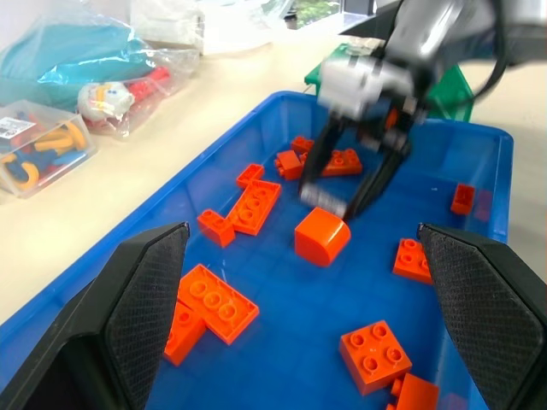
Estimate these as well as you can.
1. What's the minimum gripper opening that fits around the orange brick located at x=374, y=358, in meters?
Around 0.032 meters
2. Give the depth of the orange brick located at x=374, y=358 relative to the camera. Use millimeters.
Around 181 millimeters
